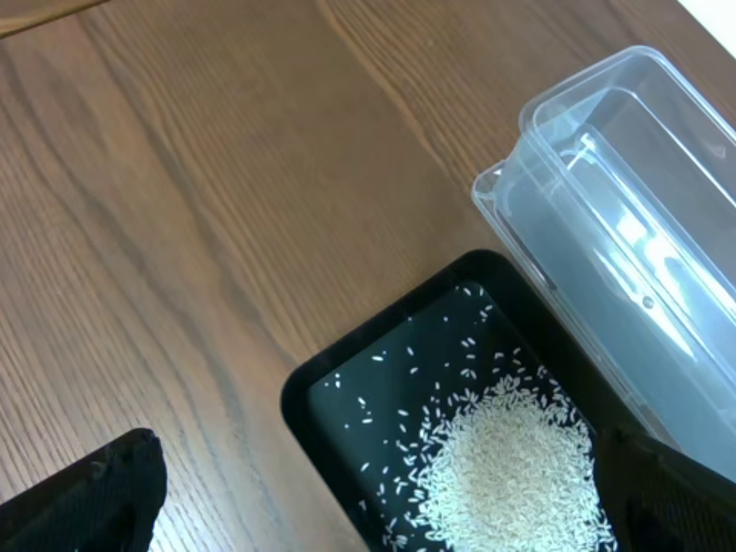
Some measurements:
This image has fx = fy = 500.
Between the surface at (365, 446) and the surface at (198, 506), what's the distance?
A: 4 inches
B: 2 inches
A
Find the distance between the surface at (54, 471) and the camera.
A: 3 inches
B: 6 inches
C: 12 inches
C
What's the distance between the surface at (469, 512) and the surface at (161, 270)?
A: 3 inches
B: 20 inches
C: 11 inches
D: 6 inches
C
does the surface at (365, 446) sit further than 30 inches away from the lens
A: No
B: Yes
A
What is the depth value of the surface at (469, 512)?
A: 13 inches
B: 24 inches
A
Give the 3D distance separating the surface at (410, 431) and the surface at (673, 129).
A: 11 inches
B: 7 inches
A
